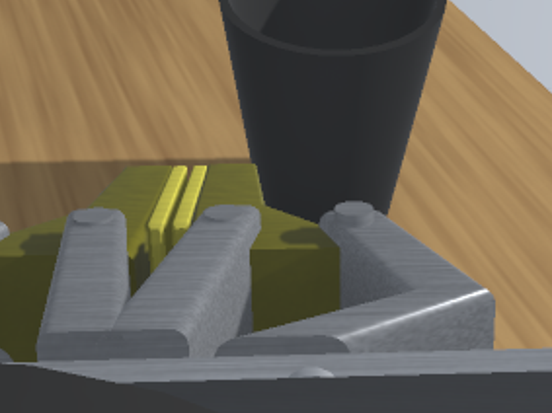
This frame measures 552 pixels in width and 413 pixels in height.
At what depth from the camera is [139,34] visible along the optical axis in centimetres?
40.1

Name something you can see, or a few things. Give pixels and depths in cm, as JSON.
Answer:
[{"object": "cup", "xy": [330, 98], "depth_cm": 24.1}]

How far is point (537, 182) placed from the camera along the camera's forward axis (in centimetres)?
32.6

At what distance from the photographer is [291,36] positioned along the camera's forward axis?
29.6cm

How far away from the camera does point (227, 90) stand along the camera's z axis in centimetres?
36.9

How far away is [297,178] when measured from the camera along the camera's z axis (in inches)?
10.78

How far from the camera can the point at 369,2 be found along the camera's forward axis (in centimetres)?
28.5

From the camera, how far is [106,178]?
331 mm

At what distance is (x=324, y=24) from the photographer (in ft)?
0.970
